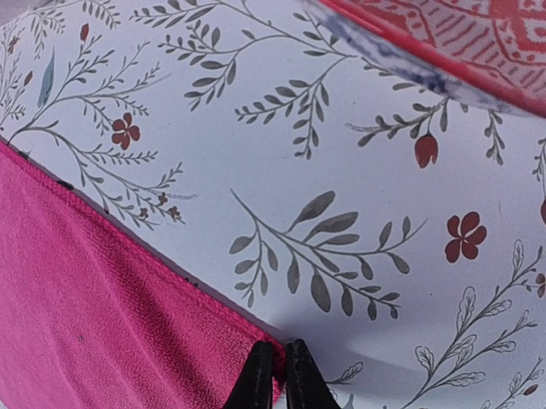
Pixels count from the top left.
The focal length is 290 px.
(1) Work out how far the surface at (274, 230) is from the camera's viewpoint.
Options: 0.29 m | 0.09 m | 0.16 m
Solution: 0.09 m
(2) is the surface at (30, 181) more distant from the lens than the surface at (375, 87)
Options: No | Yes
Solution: Yes
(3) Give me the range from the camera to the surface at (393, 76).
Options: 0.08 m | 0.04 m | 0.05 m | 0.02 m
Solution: 0.08 m
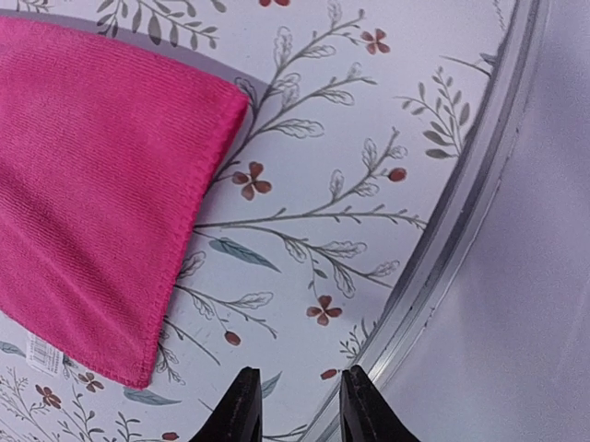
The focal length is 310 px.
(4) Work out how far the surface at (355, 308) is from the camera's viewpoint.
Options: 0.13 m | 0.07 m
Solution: 0.13 m
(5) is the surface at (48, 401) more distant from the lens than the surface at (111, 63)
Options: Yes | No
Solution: Yes
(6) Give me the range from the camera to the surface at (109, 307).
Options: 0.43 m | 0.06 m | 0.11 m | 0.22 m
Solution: 0.11 m
